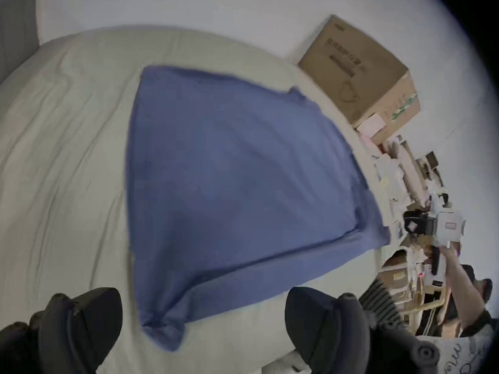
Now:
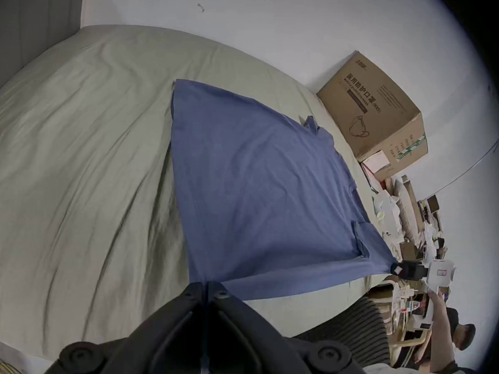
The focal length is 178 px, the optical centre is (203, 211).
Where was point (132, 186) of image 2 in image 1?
[105, 205]
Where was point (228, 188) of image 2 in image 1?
[216, 183]
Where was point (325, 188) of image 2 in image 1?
[326, 161]
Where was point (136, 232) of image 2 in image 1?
[119, 258]
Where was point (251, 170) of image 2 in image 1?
[241, 157]
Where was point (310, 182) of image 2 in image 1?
[309, 158]
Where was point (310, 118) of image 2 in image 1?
[294, 88]
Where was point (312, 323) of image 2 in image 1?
hidden
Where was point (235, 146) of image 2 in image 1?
[218, 133]
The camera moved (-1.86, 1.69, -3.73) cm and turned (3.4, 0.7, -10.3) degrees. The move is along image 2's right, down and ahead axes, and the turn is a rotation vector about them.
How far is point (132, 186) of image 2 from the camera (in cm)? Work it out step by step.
Same point in image 1: (105, 205)
Lens distortion: too large to triangulate
Depth ≈ 22.1 cm
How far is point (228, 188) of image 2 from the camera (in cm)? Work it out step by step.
Same point in image 1: (216, 183)
Lens distortion: small
With the camera's turn undone = (216, 183) rotated by (-3.4, -0.7, 10.3) degrees = (218, 196)
Disparity in x = 218 - 228 = -10 px
Pixels from centre = 218 - 203 = 15 px
Depth = (focal length × move right - pixels from centre × move ahead) / disparity = (178 × (-1.86) - 15 × (-3.73)) / (-10) = (-331.08 - (-55.95)) / (-10) = -275.13 / (-10) = 27.5 cm
